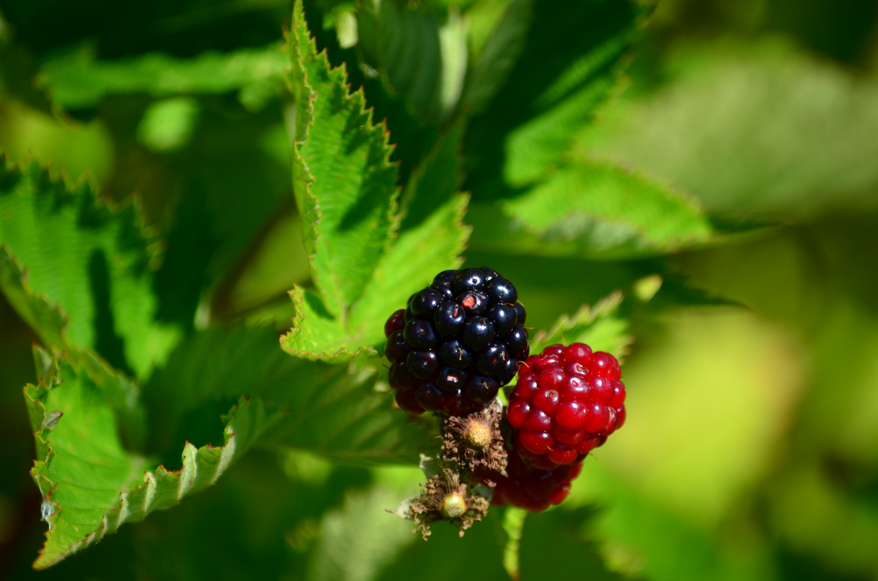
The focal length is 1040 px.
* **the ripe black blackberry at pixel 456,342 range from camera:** 12.9 centimetres
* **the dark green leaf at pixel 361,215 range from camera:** 14.0 centimetres
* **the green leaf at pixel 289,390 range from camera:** 14.2 centimetres
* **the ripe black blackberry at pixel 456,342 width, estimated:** 1.6 centimetres
